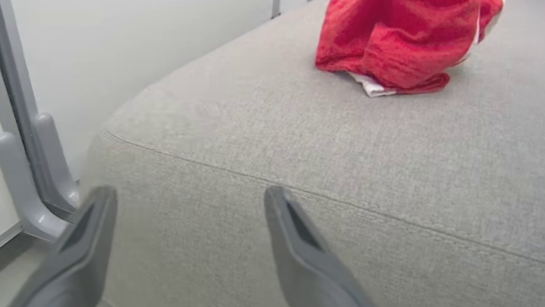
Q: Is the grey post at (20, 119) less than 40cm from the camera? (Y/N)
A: N
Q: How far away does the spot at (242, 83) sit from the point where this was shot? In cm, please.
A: 41.2cm
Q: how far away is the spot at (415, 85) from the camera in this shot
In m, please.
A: 0.370m
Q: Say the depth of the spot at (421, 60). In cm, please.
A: 35.6cm
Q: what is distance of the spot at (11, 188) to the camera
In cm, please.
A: 56.9cm
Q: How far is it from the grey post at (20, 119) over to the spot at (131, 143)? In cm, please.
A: 37.0cm
